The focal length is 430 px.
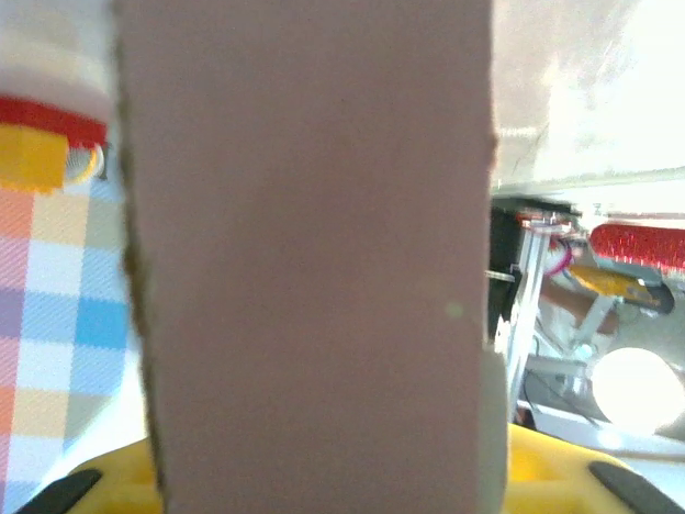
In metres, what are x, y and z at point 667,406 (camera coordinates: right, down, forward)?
(0.503, 0.231, 0.668)

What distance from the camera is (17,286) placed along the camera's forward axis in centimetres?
72.4

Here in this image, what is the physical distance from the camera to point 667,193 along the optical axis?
25.4 centimetres

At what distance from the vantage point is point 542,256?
0.768 metres

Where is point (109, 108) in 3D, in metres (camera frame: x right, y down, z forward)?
(-0.151, -0.096, 0.274)

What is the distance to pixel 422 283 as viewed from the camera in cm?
5.2

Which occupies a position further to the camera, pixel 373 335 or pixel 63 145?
pixel 63 145

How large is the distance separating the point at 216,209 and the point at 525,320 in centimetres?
82.6

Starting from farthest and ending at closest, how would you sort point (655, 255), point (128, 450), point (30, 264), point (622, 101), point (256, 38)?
point (30, 264)
point (655, 255)
point (622, 101)
point (128, 450)
point (256, 38)

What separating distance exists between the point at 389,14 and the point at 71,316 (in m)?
0.857

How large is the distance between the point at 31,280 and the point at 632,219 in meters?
0.871

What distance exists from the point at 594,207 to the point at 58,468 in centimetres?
93.7

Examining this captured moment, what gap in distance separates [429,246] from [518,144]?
17.9 cm

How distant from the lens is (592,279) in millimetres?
803

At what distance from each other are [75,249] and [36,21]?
699 millimetres

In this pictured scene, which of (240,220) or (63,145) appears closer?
(240,220)

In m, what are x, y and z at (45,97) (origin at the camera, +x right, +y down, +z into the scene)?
(-0.188, -0.101, 0.268)

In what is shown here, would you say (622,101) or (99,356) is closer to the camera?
(622,101)

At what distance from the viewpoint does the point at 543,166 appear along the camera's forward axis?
24.7cm

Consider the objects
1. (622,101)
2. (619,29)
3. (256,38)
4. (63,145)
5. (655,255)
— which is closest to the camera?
(256,38)

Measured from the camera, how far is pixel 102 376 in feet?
2.503

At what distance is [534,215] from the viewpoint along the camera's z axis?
18.49 inches

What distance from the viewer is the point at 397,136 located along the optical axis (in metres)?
0.048
